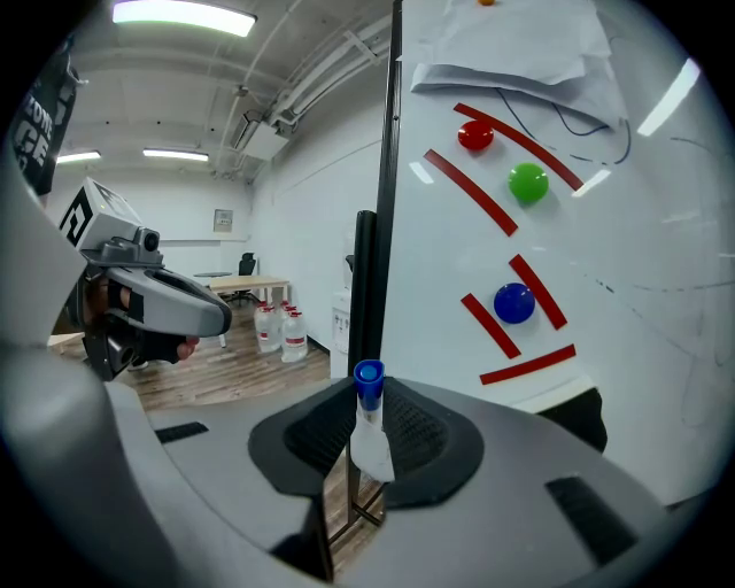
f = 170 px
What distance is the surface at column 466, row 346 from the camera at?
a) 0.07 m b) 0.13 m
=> b
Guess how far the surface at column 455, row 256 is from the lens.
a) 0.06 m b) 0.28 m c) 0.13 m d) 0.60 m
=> c
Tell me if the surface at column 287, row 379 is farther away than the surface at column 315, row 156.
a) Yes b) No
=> b
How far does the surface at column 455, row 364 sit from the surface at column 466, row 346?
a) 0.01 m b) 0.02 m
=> b
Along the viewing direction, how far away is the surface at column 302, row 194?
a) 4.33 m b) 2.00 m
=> b
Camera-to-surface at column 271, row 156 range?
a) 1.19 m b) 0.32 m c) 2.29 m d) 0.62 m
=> c
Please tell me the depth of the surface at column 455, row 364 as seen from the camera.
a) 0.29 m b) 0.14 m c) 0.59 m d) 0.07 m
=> b
